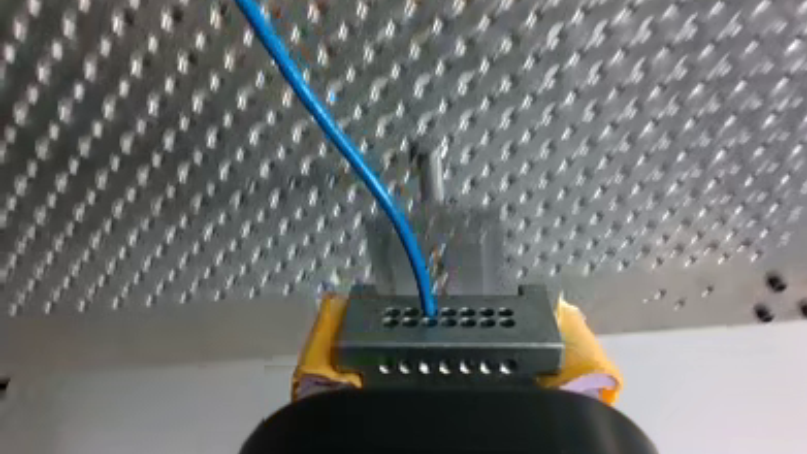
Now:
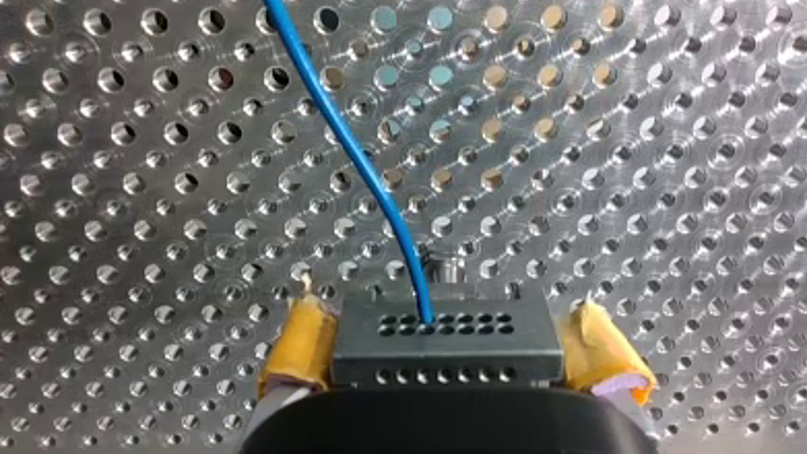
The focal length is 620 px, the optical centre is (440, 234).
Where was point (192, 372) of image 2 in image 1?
[195, 249]
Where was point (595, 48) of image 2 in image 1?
out of view
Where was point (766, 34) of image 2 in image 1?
out of view
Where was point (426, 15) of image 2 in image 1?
out of view
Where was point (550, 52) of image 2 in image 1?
out of view
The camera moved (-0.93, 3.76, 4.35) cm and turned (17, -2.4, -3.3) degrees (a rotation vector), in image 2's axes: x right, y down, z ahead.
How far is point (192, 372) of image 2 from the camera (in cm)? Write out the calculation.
Match in image 1: (195, 249)
Lens distortion: small
Corrected for the turn = (195, 249) rotated by (-17, 2.4, 3.3) degrees = (208, 424)
Disparity in y = 424 - 372 = 52 px
Pixels from centre = 424 - 234 = 190 px
Depth = (focal length · move down - pixels from centre · move ahead) / disparity = (620 · 3.76 - 190 · 4.35) / 52 = (2331.2 - 826.5) / 52 = 1504.7 / 52 = 28.9 cm
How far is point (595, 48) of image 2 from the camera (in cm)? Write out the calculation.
Match in image 1: out of view, so can't triangulate
Estimated depth ≈ 22.6 cm
